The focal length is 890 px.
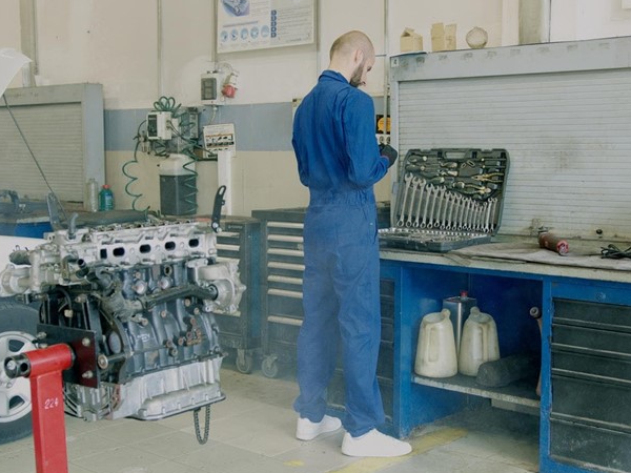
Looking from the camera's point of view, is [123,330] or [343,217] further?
[343,217]

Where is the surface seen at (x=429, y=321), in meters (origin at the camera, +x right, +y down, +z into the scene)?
(0.49, 0.36, 3.79)

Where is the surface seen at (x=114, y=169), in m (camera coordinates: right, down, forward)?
(-1.42, -0.47, 6.29)

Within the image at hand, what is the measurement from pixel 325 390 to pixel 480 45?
5.61ft

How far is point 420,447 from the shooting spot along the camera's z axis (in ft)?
12.2

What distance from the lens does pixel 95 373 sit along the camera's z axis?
2.45m

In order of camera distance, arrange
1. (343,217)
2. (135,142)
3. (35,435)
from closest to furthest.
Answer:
(35,435), (343,217), (135,142)

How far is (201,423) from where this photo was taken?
4123mm

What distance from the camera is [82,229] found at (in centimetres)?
260

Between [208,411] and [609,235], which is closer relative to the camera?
[208,411]

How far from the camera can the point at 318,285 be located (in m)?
3.70

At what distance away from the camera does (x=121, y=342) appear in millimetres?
2530

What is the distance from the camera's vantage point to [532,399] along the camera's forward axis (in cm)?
346

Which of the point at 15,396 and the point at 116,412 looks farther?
the point at 15,396

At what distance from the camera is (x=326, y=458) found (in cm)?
359

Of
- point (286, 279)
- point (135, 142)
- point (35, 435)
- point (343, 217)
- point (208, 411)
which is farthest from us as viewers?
point (135, 142)

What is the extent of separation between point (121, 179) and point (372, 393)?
10.7 feet

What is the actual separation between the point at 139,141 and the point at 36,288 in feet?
11.6

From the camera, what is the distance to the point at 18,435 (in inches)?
150

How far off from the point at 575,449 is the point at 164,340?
159cm

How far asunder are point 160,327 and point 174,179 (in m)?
3.03

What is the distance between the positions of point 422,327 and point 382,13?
71.9 inches

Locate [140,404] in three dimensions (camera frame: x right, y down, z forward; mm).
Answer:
(-508, 487, 2587)
